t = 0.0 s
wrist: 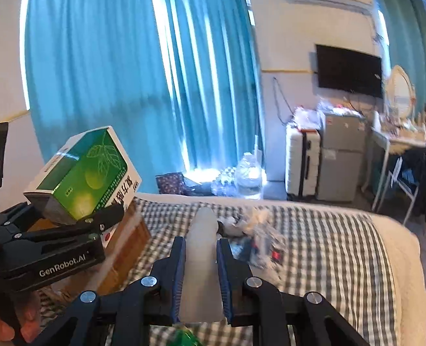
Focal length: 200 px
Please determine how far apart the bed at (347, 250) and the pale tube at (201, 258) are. 36.3 centimetres
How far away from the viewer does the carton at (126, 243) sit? 35.6 centimetres
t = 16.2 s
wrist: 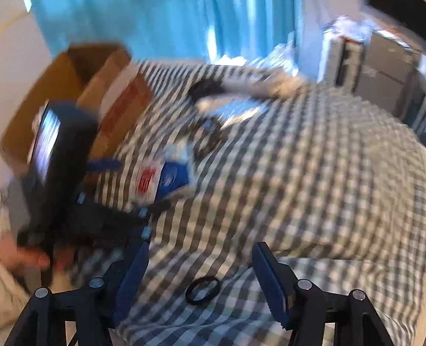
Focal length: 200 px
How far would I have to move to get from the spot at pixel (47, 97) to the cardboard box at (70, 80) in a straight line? 7.0 centimetres
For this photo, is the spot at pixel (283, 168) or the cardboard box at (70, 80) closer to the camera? the spot at pixel (283, 168)
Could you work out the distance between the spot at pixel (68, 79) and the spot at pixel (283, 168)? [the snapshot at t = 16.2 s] 49.2 centimetres
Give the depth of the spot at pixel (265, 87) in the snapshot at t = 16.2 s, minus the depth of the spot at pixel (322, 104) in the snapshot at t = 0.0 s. -121.5 centimetres
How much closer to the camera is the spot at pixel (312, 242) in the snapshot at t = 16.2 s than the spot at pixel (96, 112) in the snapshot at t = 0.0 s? 88.5 centimetres
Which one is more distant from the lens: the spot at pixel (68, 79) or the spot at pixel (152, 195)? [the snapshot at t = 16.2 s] the spot at pixel (68, 79)
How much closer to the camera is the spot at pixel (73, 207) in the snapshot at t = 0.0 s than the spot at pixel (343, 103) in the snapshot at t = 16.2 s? 16.0 centimetres
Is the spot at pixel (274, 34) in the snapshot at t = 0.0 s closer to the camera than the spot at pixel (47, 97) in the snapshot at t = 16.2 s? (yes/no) no
